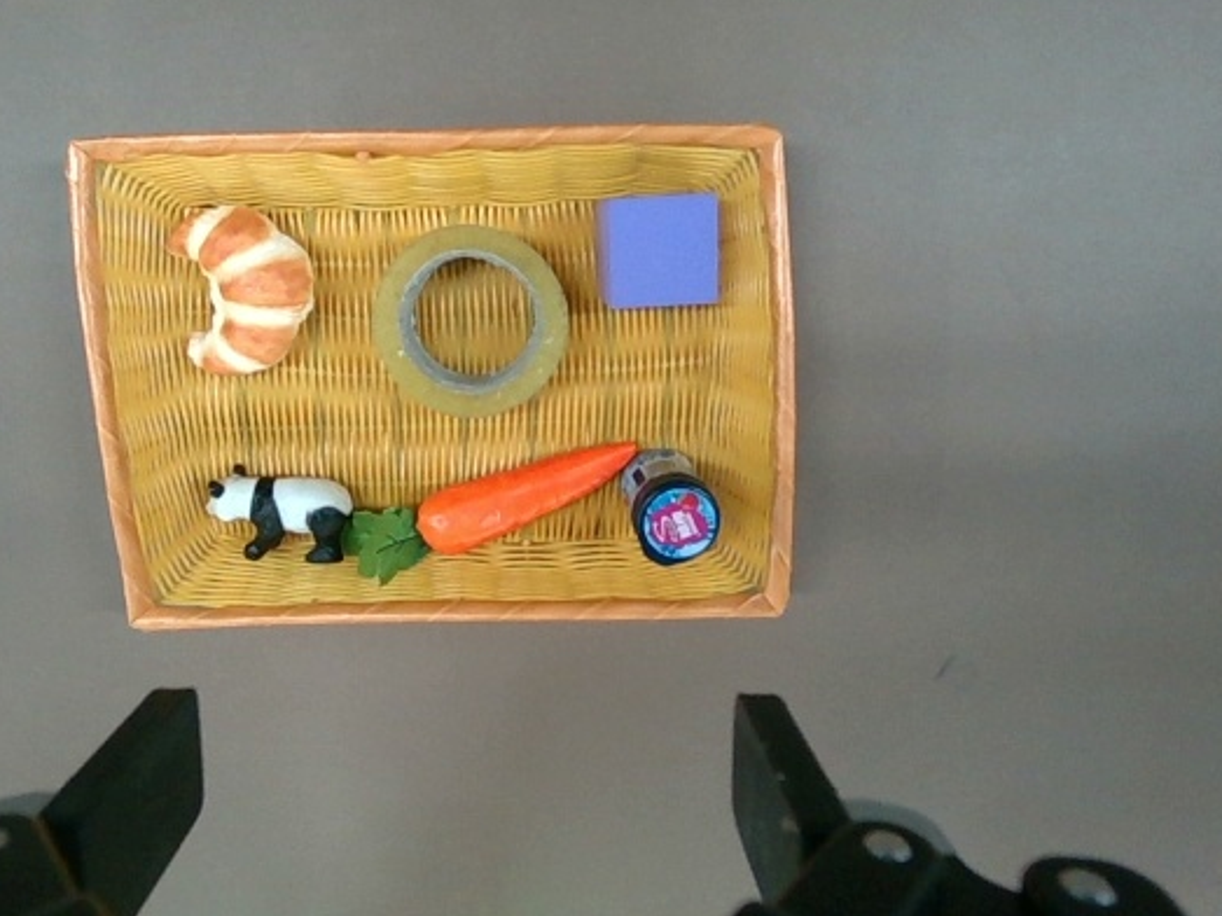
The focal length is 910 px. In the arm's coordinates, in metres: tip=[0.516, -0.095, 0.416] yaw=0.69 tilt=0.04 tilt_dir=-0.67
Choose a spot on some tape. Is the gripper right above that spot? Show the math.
Tape: pixel (473, 396)
Spot straight below the gripper: (502, 417)
Gap right in the picture ≈ -0.015 m
Gap up in the picture ≈ 0.021 m
Picture right, in the arm's axes = (cos(yaw), sin(yaw)) = (cos(0.69), sin(0.69)) = (0.771, 0.637)
Picture up, in the arm's axes = (-sin(yaw), cos(yaw)) = (-0.637, 0.771)
Move = gap right × picture right + gap up × picture up = -0.015 × (0.771, 0.637) + 0.021 × (-0.637, 0.771) = (-0.025, 0.007) m
New position = tip + move = (0.516, -0.095) + (-0.025, 0.007) = (0.491, -0.088) m
Length of the move = √((-0.025)² + 0.007²) = 0.026 m
Lined up (within 0.02 m)? 0.026 ≥ 0.02, so no
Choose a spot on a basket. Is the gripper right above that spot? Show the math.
Basket: pixel (695, 382)
Spot straight below the gripper: (502, 417)
Gap right in the picture ≈ 0.122 m
Gap up in the picture ≈ 0.021 m
Picture right, in the arm's axes = (cos(yaw), sin(yaw)) = (cos(0.69), sin(0.69)) = (0.771, 0.637)
Picture up, in the arm's axes = (-sin(yaw), cos(yaw)) = (-0.637, 0.771)
Move = gap right × picture right + gap up × picture up = 0.122 × (0.771, 0.637) + 0.021 × (-0.637, 0.771) = (0.081, 0.094) m
New position = tip + move = (0.516, -0.095) + (0.081, 0.094) = (0.597, -0.001) m
Length of the move = √(0.081² + 0.094²) = 0.124 m
Lined up (within 0.02 m)? 0.124 ≥ 0.02, so no
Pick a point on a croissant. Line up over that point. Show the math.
Croissant: pixel (260, 272)
Spot straight below the gripper: (502, 417)
Gap right in the picture ≈ -0.134 m
Gap up in the picture ≈ 0.094 m
Picture right, in the arm's axes = (cos(yaw), sin(yaw)) = (cos(0.69), sin(0.69)) = (0.771, 0.637)
Picture up, in the arm's axes = (-sin(yaw), cos(yaw)) = (-0.637, 0.771)
Move = gap right × picture right + gap up × picture up = -0.134 × (0.771, 0.637) + 0.094 × (-0.637, 0.771) = (-0.163, -0.013) m
New position = tip + move = (0.516, -0.095) + (-0.163, -0.013) = (0.353, -0.108) m
Length of the move = √((-0.163)² + (-0.013)²) = 0.164 m
Already lined up (within 0.02 m)? 0.164 ≥ 0.02, so no
